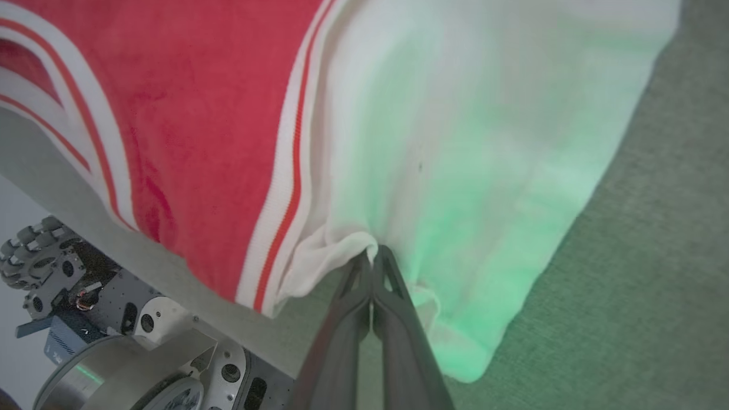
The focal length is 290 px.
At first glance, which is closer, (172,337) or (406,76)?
(406,76)

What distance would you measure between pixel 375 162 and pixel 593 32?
7.8 cm

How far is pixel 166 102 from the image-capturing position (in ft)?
0.42

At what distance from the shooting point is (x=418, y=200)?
104 mm

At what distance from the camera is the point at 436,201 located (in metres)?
0.10

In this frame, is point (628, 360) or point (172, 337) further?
point (172, 337)

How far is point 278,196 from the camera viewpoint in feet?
0.35

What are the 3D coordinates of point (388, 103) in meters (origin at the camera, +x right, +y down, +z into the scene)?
(0.008, -0.035, 0.104)

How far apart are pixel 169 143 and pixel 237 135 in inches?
1.29

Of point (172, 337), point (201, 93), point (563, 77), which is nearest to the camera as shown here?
point (563, 77)

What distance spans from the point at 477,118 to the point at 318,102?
0.06 meters

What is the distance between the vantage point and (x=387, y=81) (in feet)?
0.34

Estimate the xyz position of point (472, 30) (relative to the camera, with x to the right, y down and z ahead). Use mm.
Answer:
(35, -56, 97)

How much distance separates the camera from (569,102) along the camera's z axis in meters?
0.09

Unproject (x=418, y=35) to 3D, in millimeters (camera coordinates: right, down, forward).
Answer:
(18, -57, 100)

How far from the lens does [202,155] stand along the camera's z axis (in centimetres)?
12.1

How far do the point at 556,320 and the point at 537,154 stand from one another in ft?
0.20

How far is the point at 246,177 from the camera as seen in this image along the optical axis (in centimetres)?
11.4

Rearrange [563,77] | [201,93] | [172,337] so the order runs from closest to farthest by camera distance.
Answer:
[563,77] → [201,93] → [172,337]

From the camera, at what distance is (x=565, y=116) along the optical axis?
0.09 m

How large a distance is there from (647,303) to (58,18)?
0.945 ft

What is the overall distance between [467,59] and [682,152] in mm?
75
